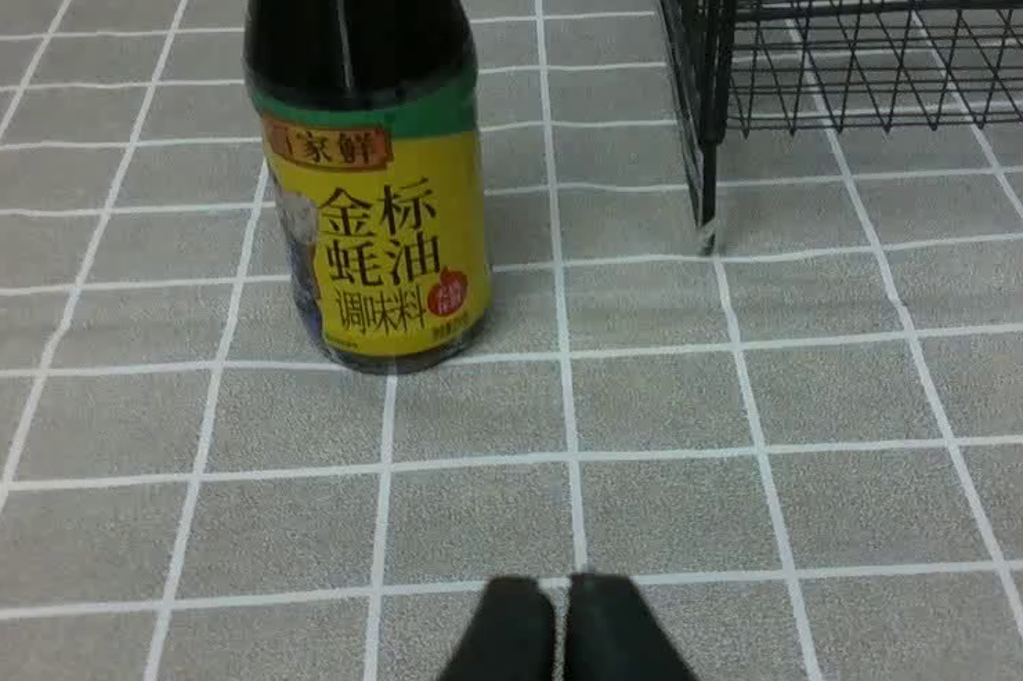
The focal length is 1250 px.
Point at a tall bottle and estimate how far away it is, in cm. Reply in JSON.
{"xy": [358, 35], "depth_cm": 28.0}
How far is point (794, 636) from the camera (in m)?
0.283
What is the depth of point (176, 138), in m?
0.447
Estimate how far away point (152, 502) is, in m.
0.318
